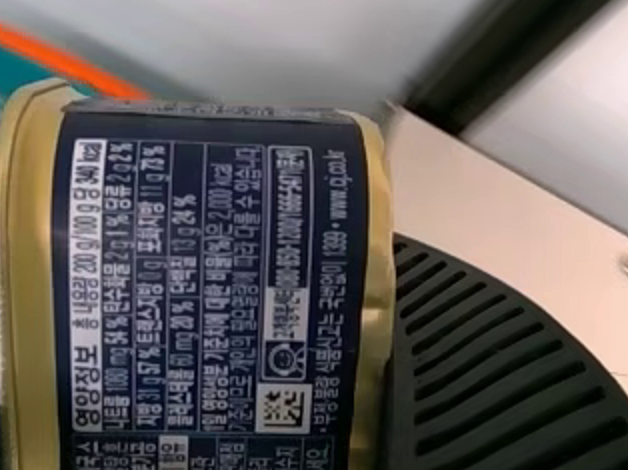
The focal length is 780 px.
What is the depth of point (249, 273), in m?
0.096
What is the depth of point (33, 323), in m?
0.095
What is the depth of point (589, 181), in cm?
53.8
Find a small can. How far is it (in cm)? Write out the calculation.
Location: (189, 255)
Opposite edges: (2, 407), (381, 389)
Size in pixels = sqrt((381 - 2)^2 + (407 - 389)^2) = 379 px
True size: about 4.8 cm
Distance from the camera = focal length * true size / size in pixels = 780 * 4.8 / 379 = 9.9 cm
